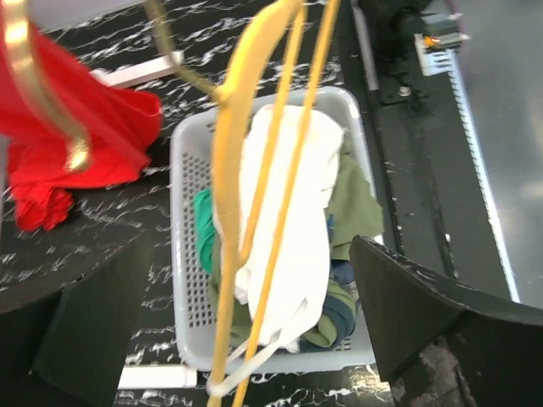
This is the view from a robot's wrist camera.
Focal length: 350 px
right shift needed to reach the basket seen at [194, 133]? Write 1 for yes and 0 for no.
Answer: 0
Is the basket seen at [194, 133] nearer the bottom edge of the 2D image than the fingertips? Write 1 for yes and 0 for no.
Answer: 0.
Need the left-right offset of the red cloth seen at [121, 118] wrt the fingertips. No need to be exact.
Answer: 191 mm to the left.
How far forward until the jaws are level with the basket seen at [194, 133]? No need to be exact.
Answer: 334 mm.
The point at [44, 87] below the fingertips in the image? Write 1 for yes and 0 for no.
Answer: 0.
